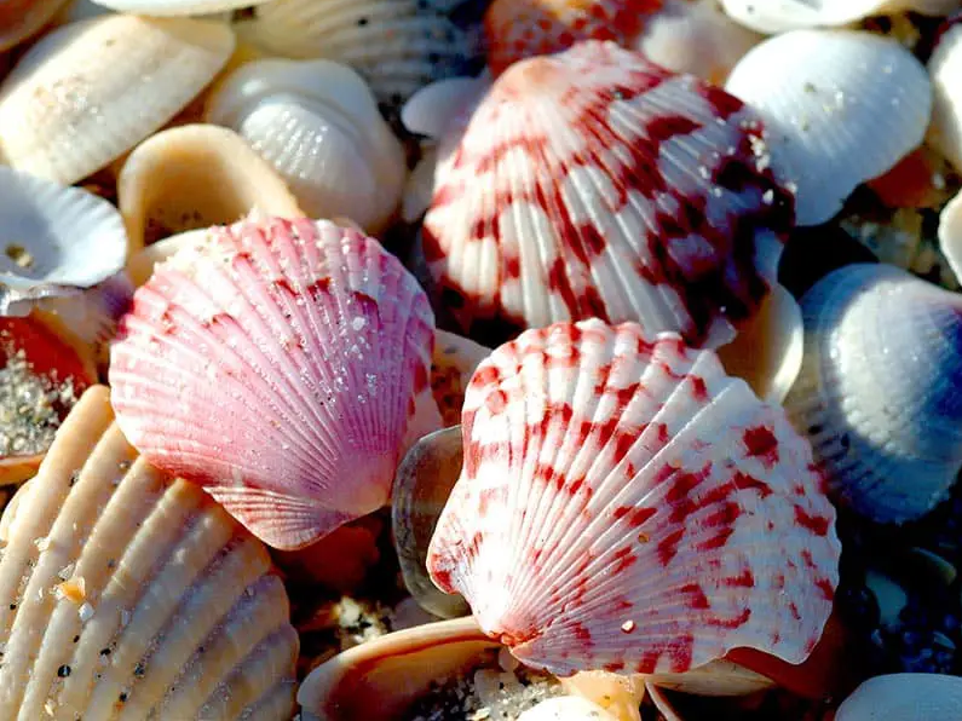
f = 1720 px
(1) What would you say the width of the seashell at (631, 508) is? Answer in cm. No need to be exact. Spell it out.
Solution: three centimetres
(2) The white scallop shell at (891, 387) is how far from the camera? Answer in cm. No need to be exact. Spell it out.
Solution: fourteen centimetres
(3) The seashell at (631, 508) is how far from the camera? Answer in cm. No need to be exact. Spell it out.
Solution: twelve centimetres
